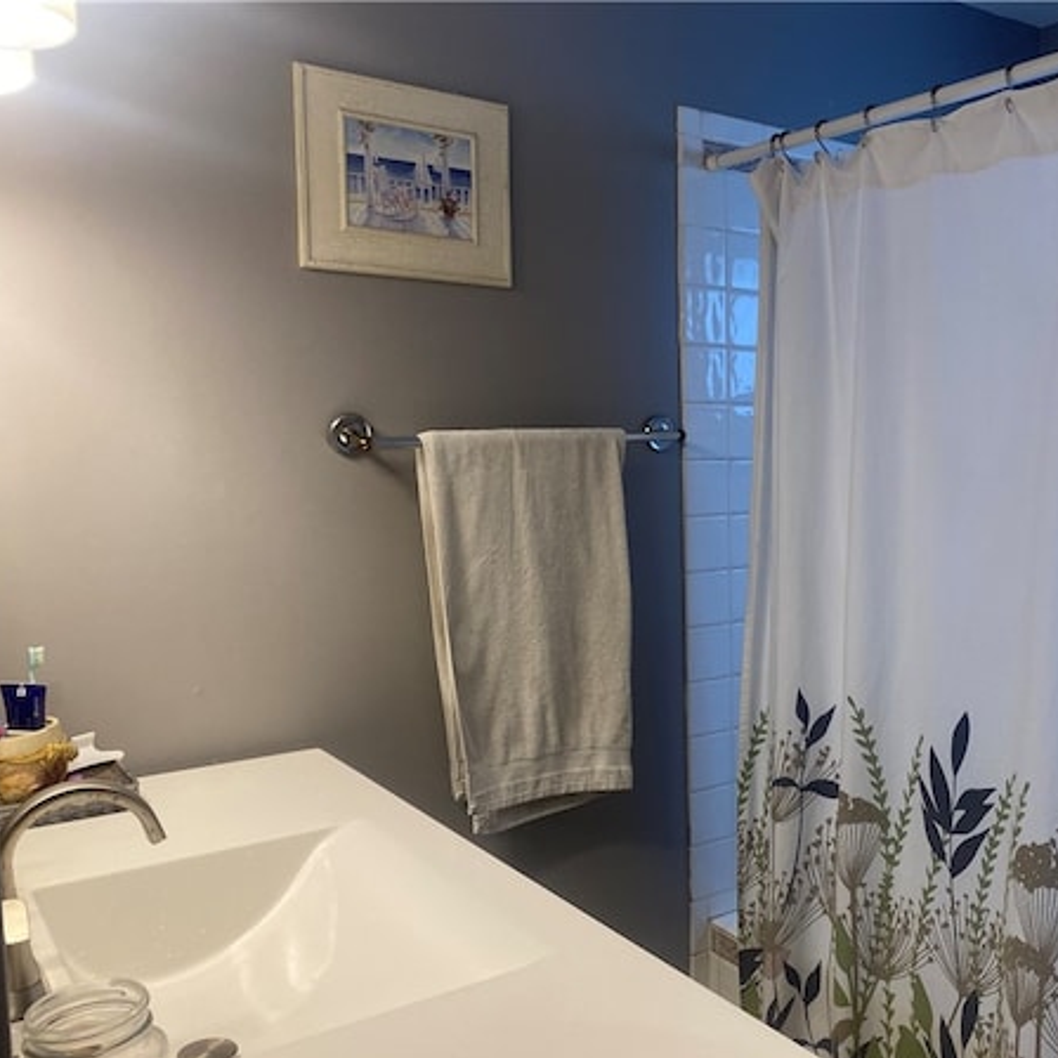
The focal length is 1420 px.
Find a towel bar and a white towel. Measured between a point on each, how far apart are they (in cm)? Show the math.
Towel bar: pixel (369, 438), depth: about 232.2 cm
White towel: pixel (527, 615), depth: about 246.7 cm
Gap across the image: about 37.9 cm
Depth gap = 246.7 - 232.2 = 14.5 cm
Total distance = sqrt(gap across the image^2 + depth gap^2) = sqrt(37.9^2 + 14.5^2) = 40.6 cm
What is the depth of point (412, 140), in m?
2.33
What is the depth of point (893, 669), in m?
2.46
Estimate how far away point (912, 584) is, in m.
2.39
